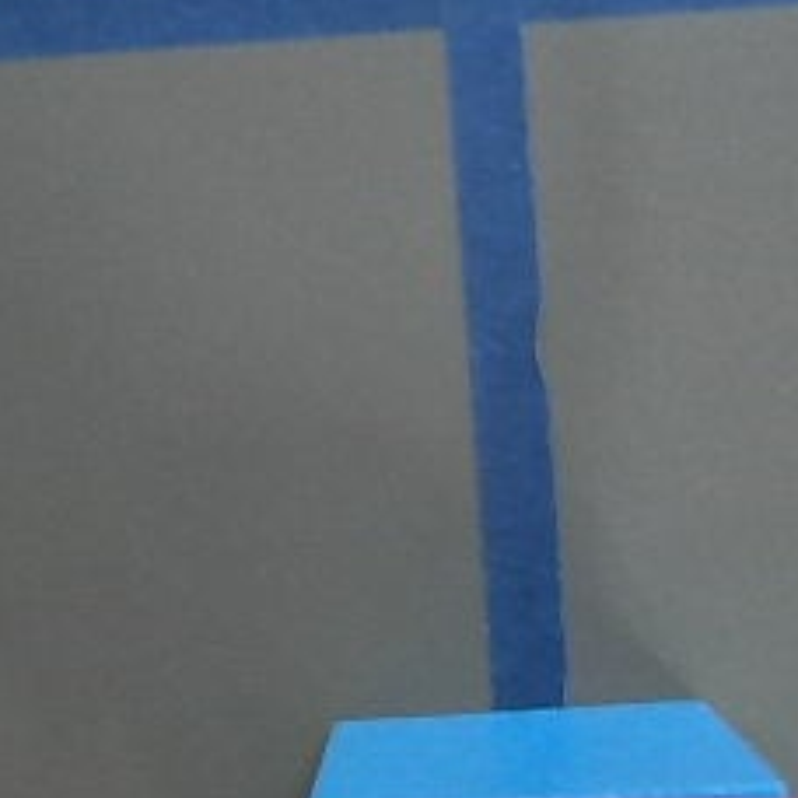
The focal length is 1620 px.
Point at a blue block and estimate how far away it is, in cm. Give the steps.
Position in the image: (614, 750)
Edge pixels: (322, 763), (752, 749)
Size in pixels = √((752 - 322)² + (763 - 749)²) = 430 px
True size ≈ 4.8 cm
Depth = focal length × true size / size in pixels = 1620 × 4.8 / 430 = 18.1 cm
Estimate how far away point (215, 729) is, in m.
0.21
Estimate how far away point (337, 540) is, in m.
0.21
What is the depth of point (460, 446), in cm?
20.9
